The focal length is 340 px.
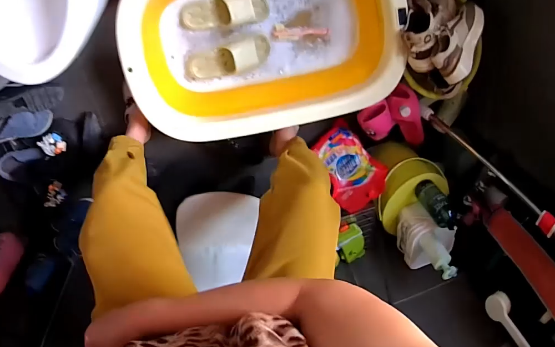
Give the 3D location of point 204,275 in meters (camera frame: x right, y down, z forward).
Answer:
(-0.239, 0.362, 1.143)

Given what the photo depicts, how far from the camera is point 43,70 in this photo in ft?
1.848

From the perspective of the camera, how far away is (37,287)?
1.061 meters

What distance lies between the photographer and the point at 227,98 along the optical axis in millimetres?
865

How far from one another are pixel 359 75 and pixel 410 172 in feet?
1.207

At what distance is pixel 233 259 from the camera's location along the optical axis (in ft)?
3.635

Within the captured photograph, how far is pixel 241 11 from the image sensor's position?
0.849m

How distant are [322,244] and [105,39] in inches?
36.64

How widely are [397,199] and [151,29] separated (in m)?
0.885

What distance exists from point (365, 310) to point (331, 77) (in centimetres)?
74.2

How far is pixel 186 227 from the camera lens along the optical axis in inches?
41.83

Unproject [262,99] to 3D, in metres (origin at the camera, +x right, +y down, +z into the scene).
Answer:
(-0.037, -0.195, 0.883)

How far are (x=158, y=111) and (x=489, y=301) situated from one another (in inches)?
41.89

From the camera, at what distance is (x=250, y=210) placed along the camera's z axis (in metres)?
1.027

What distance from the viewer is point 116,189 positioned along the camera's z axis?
60.5 centimetres

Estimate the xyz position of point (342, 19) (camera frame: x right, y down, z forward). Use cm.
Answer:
(21.1, -45.0, 94.2)

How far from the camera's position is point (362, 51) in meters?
0.955
